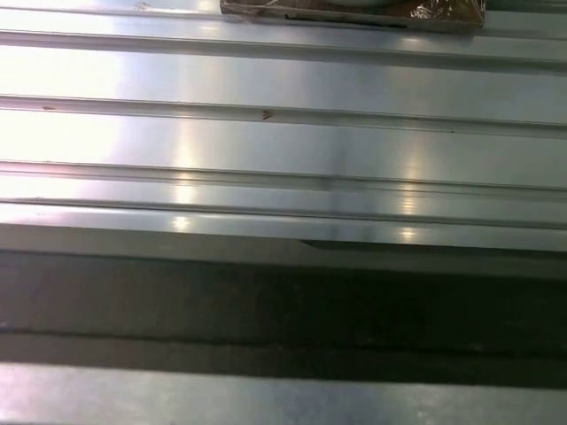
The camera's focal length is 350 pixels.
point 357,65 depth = 218mm
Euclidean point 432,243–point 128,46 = 225mm
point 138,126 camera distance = 218mm
